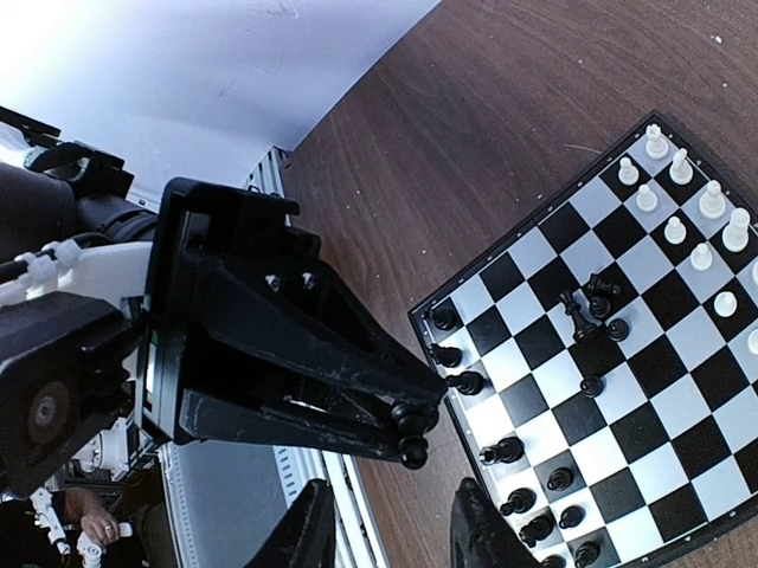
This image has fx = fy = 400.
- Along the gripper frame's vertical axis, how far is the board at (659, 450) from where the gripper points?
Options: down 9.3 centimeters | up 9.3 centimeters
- down 9.3 centimeters
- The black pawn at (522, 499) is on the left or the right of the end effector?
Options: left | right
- right
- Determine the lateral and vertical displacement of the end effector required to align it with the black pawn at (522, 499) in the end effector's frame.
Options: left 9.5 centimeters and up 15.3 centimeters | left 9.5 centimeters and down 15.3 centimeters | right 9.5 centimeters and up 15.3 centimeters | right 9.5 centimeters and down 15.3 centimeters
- right 9.5 centimeters and down 15.3 centimeters
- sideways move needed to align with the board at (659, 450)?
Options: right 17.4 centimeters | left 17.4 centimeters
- right 17.4 centimeters
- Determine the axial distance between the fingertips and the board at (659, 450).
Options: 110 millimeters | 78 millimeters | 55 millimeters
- 78 millimeters
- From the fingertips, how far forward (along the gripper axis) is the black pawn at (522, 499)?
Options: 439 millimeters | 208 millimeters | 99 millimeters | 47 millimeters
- 99 millimeters
